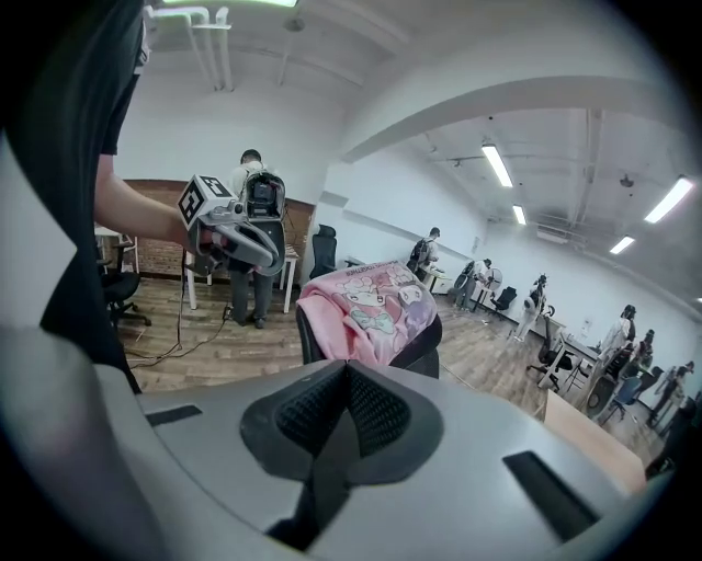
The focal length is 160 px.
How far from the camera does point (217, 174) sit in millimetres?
1560

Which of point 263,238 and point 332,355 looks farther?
point 263,238

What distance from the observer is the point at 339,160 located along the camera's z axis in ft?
6.817

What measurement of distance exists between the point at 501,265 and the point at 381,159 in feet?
16.501

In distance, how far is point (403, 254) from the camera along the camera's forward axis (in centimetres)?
339.2

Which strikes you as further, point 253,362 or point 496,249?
point 496,249

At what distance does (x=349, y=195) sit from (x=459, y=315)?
357.2 centimetres

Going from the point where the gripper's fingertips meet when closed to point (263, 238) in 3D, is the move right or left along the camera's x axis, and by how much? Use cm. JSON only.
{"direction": "left", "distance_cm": 15.2}

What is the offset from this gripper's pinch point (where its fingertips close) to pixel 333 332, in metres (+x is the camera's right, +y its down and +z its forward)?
(-0.010, 0.004, 0.064)

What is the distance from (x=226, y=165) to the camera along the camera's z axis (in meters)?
1.571

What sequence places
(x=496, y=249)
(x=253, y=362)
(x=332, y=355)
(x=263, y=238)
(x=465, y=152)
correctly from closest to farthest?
1. (x=332, y=355)
2. (x=263, y=238)
3. (x=253, y=362)
4. (x=465, y=152)
5. (x=496, y=249)

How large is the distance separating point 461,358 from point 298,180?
331.5 centimetres

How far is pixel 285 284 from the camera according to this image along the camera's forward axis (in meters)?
2.560

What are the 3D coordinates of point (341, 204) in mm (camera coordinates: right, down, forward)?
(-133, -1136, 2402)

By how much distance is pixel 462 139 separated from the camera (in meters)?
1.857

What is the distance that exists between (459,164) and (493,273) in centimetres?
396.9

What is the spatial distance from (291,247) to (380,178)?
73.22 inches

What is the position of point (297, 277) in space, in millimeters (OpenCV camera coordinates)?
(-853, -16, 2620)

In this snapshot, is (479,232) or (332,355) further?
(479,232)

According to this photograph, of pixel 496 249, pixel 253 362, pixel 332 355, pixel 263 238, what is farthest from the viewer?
pixel 496 249

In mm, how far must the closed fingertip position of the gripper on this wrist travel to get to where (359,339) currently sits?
64

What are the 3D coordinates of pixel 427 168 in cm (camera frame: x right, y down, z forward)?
(158.0, -228.1, 287.1)

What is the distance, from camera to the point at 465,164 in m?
2.577

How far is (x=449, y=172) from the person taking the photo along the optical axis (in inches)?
121.28

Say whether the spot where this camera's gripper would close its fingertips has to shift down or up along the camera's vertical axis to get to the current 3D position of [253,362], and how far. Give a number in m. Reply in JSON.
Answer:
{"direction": "down", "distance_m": 0.654}

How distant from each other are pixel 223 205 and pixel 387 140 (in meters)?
1.831

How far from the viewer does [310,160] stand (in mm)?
2002
